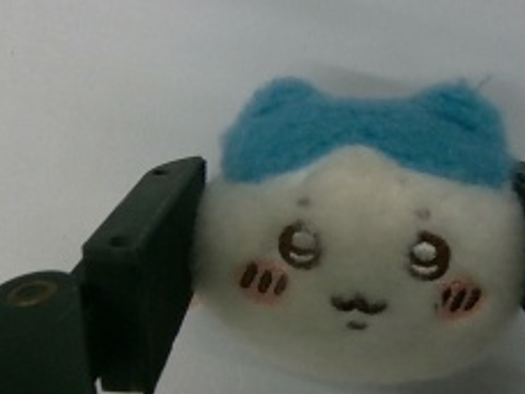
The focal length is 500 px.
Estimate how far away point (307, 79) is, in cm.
11.9
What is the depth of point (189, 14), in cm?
12.2
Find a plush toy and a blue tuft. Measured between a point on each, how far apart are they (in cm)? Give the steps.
Plush toy: pixel (360, 266), depth ≈ 6.7 cm
Blue tuft: pixel (436, 130), depth ≈ 6.9 cm
Difference across the image ≈ 2.1 cm
Depth difference = 6.9 − 6.7 = 0.2 cm
Total distance = √(difference across the image² + depth difference²) = √(2.1² + 0.2²) = 2.1 cm
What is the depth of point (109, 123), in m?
0.123
